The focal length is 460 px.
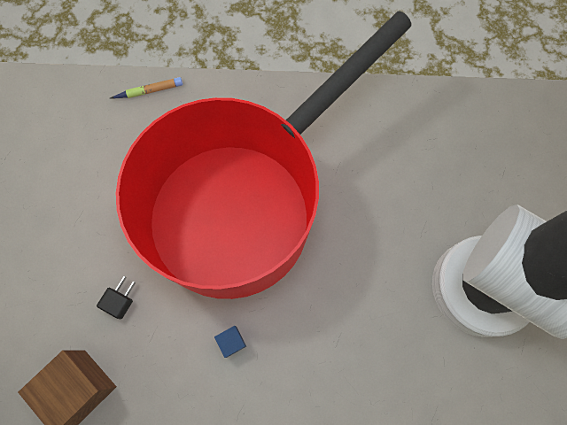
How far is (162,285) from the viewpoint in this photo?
54.2 cm

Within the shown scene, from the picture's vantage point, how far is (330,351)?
523mm

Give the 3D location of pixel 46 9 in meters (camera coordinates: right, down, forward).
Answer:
(-0.801, -0.687, 1.562)

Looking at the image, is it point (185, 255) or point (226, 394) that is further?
point (185, 255)

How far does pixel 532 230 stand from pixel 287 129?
24.6 centimetres

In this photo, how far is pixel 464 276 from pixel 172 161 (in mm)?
351

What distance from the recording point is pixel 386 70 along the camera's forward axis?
1.506 m

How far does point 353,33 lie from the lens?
1.546m

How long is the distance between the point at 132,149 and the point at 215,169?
0.132 metres

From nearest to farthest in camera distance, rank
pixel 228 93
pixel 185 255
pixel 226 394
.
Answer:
pixel 226 394
pixel 185 255
pixel 228 93

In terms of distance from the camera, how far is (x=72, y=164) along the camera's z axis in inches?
23.02

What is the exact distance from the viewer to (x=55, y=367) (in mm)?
462

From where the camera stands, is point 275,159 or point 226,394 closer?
point 226,394

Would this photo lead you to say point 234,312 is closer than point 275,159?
Yes

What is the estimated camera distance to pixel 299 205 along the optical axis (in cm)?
56.7

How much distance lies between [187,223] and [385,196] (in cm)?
24.7

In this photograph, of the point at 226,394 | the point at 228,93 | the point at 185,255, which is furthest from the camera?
the point at 228,93

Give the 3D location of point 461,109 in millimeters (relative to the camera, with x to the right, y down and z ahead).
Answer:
(235, -137, 612)

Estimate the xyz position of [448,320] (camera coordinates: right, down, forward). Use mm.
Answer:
(188, 123, 527)

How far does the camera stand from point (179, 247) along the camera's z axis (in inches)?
21.70

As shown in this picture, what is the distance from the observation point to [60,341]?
0.523m

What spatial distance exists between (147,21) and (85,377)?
138.1cm

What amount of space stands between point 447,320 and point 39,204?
0.508m
